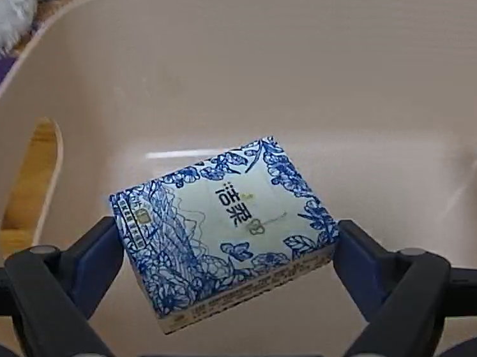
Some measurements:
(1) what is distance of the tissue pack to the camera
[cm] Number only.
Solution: 14.5
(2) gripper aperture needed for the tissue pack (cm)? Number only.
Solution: 6.2
